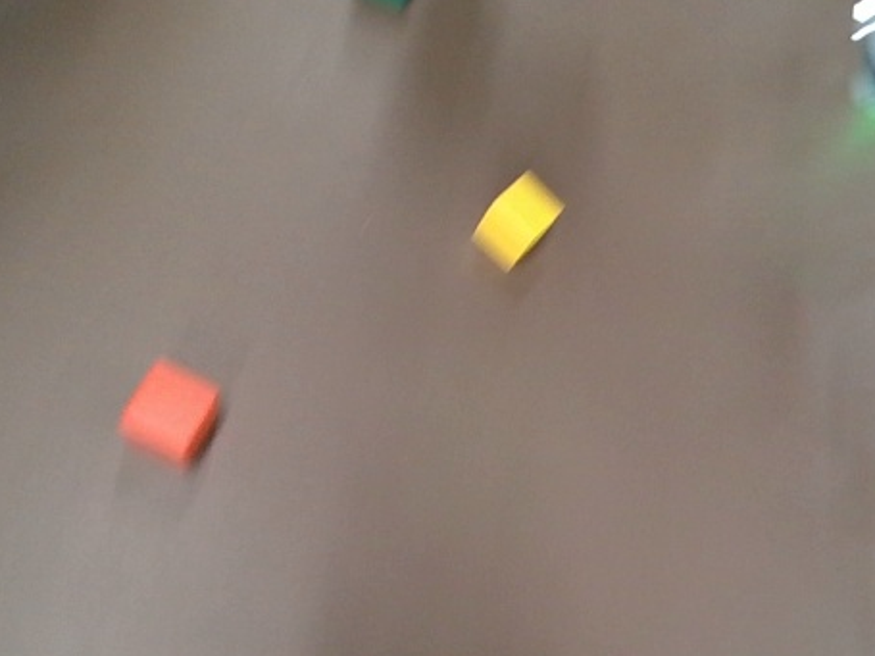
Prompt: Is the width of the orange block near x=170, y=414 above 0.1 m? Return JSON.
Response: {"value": false}

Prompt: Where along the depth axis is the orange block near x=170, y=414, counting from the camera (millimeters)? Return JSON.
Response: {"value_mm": 530}

